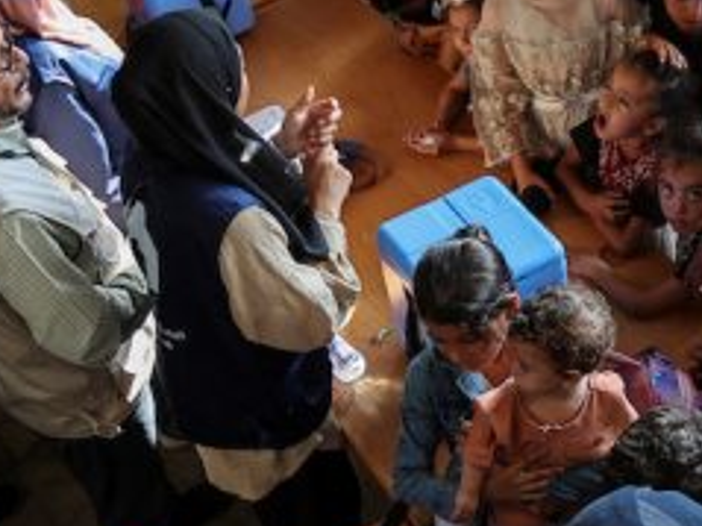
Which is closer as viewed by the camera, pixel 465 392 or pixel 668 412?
pixel 668 412

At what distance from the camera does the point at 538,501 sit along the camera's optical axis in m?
2.28

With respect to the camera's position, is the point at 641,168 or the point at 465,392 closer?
the point at 465,392

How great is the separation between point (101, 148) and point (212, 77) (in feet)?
2.85

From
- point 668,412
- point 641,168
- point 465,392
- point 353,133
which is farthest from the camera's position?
point 353,133

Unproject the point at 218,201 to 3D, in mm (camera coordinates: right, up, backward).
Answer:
(-270, 129, -2492)

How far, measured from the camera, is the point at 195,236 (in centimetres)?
250

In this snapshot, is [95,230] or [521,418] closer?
[521,418]

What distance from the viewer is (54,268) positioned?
2708 millimetres

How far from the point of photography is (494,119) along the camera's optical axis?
126 inches

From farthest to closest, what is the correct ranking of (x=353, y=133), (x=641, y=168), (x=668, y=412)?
1. (x=353, y=133)
2. (x=641, y=168)
3. (x=668, y=412)

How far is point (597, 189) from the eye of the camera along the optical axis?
309 cm

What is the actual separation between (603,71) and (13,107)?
1498 mm

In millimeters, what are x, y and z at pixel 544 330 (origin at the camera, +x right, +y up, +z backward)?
(373, -130, -2102)

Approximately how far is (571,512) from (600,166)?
1.13 metres

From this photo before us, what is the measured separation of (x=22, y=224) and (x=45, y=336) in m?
0.27

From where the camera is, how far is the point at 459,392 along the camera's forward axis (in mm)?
2458

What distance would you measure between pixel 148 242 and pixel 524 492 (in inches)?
39.9

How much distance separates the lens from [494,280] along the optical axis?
228 centimetres

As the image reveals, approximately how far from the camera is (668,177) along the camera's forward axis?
270cm

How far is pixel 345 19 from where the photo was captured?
4.05 meters

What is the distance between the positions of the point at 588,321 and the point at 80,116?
175 centimetres

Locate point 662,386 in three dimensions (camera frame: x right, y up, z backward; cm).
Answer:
(68, -27, -234)
